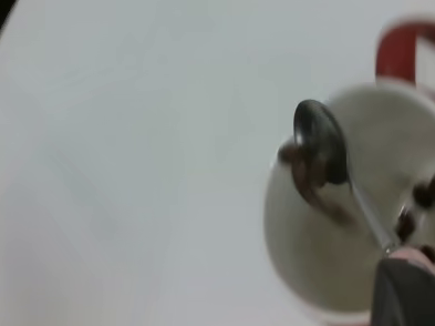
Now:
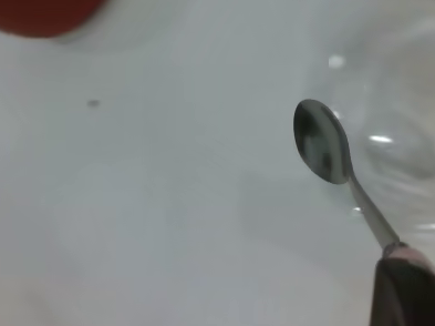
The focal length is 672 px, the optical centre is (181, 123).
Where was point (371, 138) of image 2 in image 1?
out of view
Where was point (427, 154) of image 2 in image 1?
out of view
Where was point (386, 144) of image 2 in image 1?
out of view
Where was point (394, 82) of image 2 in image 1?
out of view
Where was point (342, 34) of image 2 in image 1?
out of view
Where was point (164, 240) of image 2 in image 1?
out of view
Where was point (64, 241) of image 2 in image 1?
out of view
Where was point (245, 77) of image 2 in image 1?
out of view
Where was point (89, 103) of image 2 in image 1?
out of view
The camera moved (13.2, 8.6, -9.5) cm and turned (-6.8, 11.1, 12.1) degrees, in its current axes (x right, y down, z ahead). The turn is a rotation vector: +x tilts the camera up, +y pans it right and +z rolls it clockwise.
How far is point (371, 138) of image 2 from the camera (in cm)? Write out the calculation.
In image 1: out of view, so can't triangulate
Depth ≈ 25.3 cm
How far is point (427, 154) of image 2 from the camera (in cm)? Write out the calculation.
In image 1: out of view, so can't triangulate
Depth ≈ 23.9 cm
